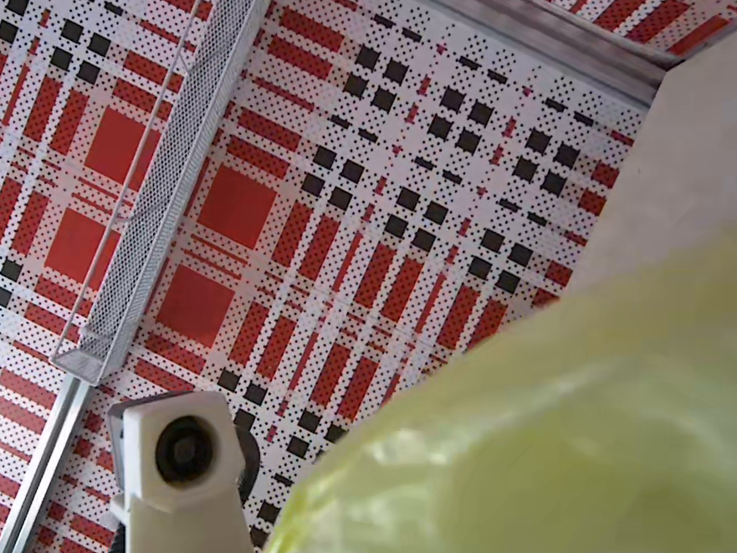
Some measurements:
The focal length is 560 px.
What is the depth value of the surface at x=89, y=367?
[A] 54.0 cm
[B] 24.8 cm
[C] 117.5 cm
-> A
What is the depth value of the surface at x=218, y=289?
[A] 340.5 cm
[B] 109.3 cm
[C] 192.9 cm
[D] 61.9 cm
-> D
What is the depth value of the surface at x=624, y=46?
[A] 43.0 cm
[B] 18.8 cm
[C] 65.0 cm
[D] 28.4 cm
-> C
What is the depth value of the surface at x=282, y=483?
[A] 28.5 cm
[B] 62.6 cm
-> B
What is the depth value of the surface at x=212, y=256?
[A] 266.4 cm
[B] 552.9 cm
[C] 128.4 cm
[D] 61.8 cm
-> D
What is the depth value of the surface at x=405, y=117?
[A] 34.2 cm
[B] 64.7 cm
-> B
